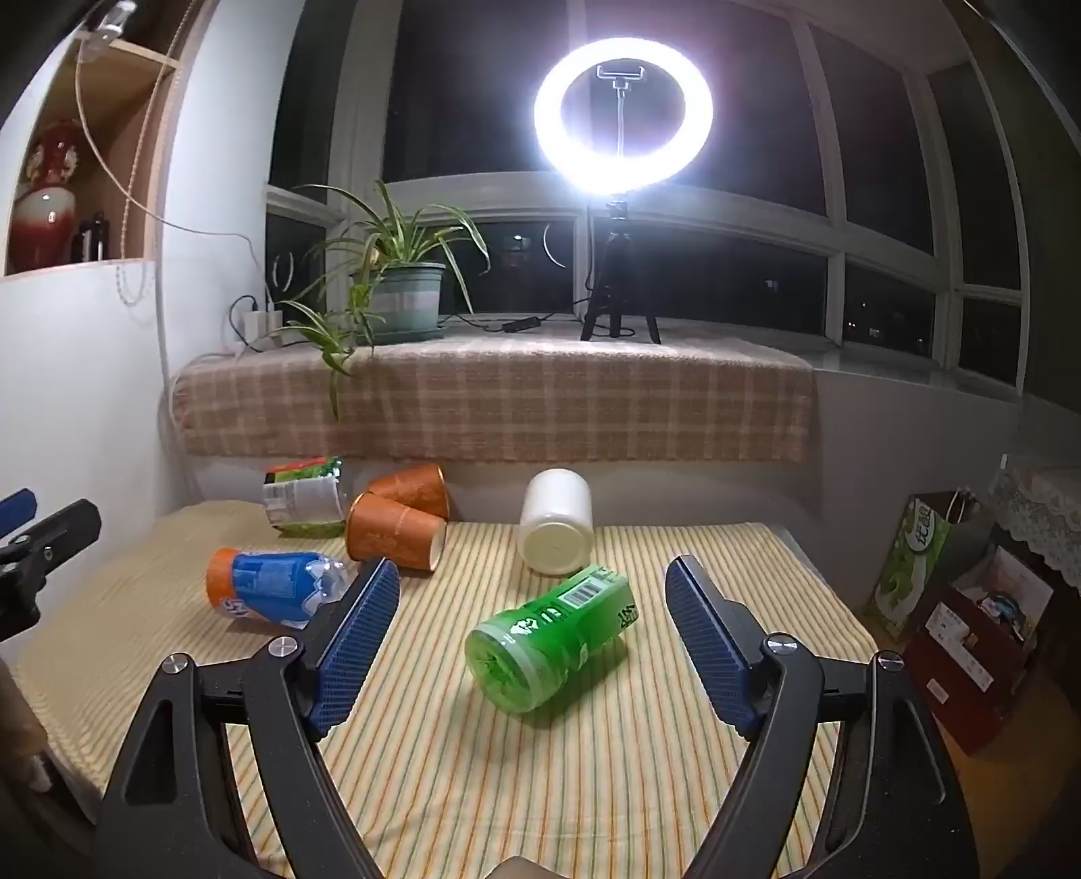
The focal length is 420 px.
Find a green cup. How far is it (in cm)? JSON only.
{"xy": [551, 639], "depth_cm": 23.0}
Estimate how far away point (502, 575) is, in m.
0.378
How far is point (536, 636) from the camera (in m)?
0.228
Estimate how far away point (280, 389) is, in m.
0.464
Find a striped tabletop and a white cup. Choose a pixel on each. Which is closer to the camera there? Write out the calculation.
Striped tabletop: at (541, 778), depth ≈ 18.5 cm
White cup: at (556, 523), depth ≈ 35.4 cm
Depths: 18.5 < 35.4
Closer to the camera: striped tabletop
